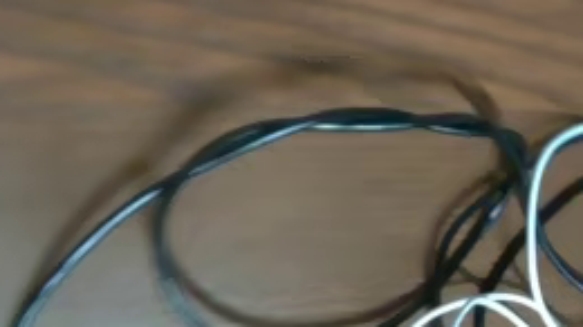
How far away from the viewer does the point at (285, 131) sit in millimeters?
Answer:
296
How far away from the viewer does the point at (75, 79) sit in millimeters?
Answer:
276
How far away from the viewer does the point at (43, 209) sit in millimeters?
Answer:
272
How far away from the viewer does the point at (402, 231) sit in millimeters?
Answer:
313
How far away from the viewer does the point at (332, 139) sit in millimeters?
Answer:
305
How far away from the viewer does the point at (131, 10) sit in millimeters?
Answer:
283
